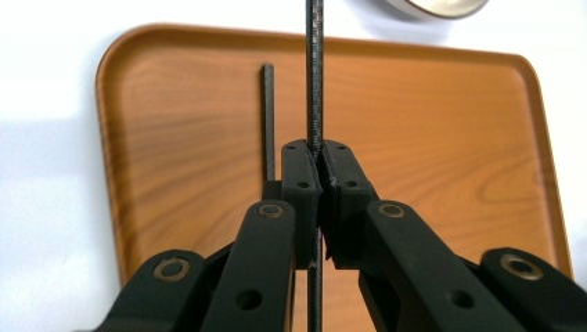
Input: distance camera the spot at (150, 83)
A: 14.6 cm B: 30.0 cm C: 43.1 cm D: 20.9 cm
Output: A
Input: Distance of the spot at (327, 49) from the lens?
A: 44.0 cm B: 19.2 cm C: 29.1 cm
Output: B
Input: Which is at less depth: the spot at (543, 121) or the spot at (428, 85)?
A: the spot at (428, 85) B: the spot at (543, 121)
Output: A
